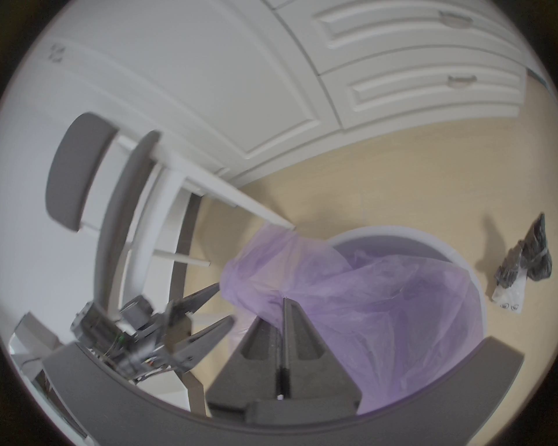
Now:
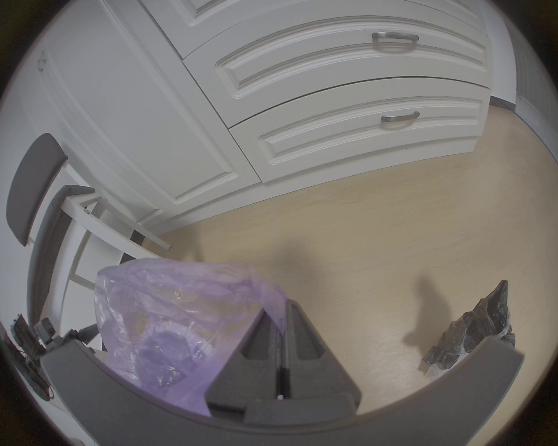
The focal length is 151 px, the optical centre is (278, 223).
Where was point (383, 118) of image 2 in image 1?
[449, 77]
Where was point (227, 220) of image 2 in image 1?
[302, 170]
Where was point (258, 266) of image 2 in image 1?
[348, 207]
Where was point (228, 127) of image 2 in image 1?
[319, 74]
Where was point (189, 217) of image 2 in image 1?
[260, 171]
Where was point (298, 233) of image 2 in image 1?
[382, 175]
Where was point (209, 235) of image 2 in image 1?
[283, 185]
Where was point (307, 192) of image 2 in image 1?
[382, 139]
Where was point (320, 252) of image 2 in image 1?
[405, 191]
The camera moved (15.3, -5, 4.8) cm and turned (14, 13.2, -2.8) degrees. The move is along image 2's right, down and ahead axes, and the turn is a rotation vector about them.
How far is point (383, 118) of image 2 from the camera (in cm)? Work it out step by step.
Match in image 1: (449, 77)
Lens distortion: too large to triangulate
Depth by eye ≈ 26.4 cm
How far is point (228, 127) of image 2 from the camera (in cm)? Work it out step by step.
Match in image 1: (319, 74)
Lens distortion: too large to triangulate
Depth by eye ≈ 29.9 cm
